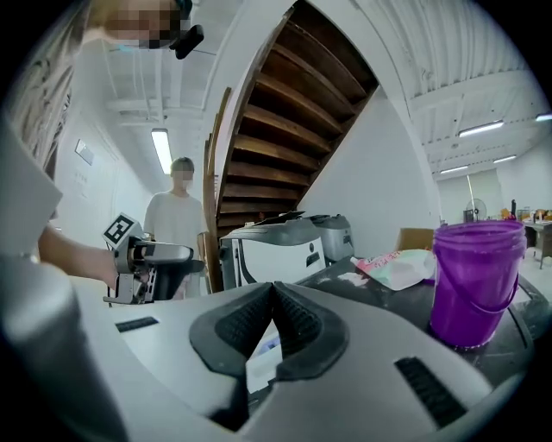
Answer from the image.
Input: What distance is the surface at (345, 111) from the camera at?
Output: 1090 mm
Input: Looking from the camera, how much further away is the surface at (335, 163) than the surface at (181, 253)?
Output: 1287 mm
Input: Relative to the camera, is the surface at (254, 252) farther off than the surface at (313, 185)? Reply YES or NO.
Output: NO
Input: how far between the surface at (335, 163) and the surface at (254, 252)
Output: 1463 mm
